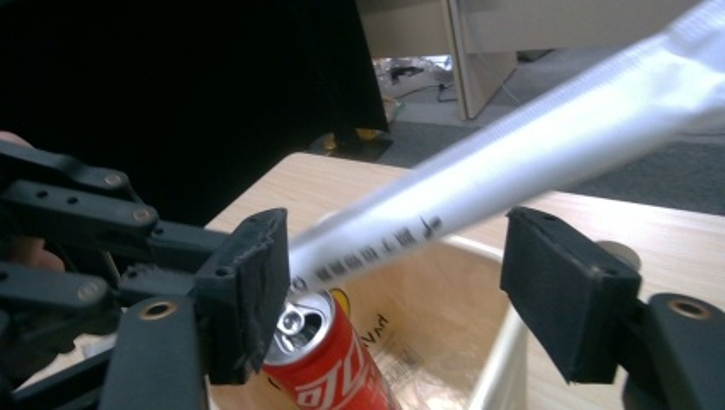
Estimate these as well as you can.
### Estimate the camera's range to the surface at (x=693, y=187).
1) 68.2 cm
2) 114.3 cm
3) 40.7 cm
2

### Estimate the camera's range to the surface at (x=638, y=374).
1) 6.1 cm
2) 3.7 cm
1

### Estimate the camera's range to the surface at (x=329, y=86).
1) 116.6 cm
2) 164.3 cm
2

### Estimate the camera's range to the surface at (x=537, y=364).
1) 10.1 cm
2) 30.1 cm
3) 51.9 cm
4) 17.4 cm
2

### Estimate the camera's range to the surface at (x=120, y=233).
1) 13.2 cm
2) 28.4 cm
1

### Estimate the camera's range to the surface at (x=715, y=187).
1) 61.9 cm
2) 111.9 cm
2

